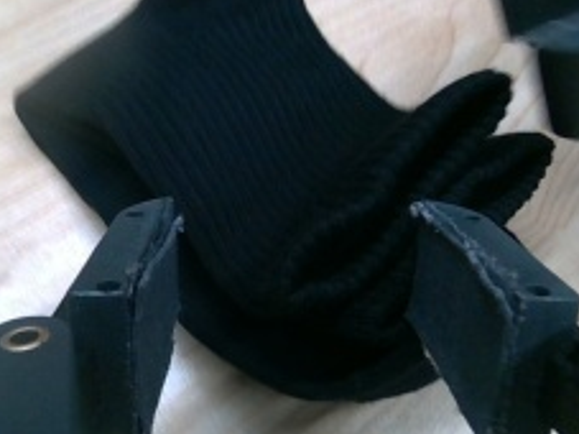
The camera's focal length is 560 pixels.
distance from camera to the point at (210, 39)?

17 cm.

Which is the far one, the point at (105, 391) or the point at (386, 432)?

The point at (386, 432).

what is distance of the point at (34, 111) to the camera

15 cm.

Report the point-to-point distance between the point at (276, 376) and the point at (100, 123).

8 cm.

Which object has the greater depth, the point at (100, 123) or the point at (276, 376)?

The point at (100, 123).

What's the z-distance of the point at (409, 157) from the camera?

13 cm.

